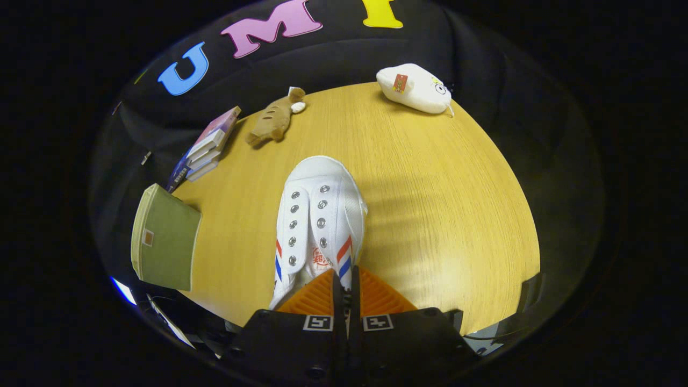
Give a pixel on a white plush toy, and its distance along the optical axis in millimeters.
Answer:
[414,87], 274 millimeters

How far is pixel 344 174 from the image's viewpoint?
180mm

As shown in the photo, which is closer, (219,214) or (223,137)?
(219,214)

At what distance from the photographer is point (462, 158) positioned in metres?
0.269

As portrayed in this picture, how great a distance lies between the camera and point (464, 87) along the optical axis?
0.532m

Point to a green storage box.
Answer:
[164,242]

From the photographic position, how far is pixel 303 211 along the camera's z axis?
0.530 ft

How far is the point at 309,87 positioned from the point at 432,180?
64.2cm

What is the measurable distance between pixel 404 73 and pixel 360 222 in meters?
0.364

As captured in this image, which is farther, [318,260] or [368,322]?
[318,260]

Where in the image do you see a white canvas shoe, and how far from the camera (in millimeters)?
(320, 215), 157 millimeters

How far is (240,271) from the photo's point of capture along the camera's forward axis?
0.841 ft

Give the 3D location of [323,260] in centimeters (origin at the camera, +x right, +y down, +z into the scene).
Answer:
(-2.2, 6.1, 14.7)

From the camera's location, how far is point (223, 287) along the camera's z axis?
24.5 centimetres

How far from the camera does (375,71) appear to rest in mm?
514

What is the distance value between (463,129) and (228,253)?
0.588 metres

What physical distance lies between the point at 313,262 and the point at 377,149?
0.260 meters

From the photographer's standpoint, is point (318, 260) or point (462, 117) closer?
point (318, 260)

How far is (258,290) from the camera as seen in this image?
9.14 inches

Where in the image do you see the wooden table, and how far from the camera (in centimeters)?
(430, 204), 24.5 centimeters

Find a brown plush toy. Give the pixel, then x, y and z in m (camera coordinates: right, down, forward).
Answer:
(274, 118), at (-0.195, -0.246, 0.388)

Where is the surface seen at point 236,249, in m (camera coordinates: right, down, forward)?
(-0.218, 0.110, 0.282)
